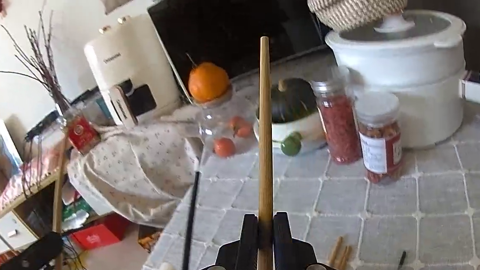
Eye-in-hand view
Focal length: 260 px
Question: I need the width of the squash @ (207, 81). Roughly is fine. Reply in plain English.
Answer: Close to 8 centimetres.

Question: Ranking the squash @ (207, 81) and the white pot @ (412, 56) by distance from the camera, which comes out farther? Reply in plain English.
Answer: The squash is further away.

